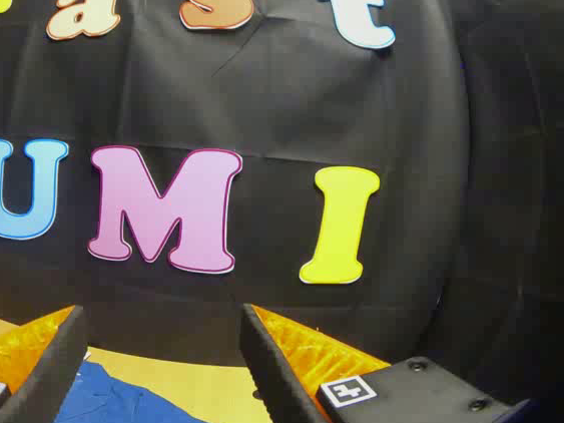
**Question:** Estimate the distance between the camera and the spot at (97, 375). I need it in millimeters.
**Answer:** 548 millimeters.

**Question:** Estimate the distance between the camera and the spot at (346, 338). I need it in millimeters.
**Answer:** The spot at (346, 338) sits about 770 millimeters away.

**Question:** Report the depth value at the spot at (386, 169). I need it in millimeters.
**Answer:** 721 millimeters or so.

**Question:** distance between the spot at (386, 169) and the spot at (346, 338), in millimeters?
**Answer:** Close to 471 millimeters.

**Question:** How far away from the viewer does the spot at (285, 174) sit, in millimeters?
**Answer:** Close to 685 millimeters.

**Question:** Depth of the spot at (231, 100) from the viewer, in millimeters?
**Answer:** 652 millimeters, roughly.

